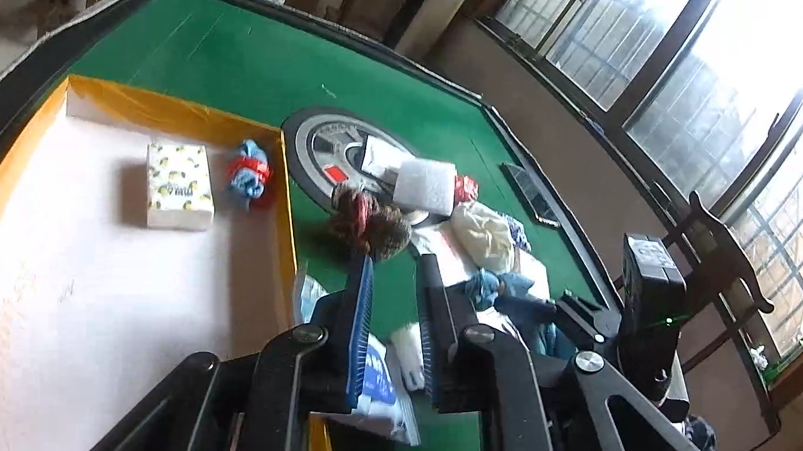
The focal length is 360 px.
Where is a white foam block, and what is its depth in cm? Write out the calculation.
Pixel: (423, 183)
Endpoints: (396, 180), (453, 190)
Span in pixels = √((453 - 396)² + (190 - 180)²) = 58 px
Physical span ≈ 6.8 cm
Depth = focal length × physical span / span in pixels = 360 × 6.8 / 58 = 42.2 cm
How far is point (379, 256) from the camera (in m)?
0.315
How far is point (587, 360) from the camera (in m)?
0.065
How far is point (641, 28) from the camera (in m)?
1.295
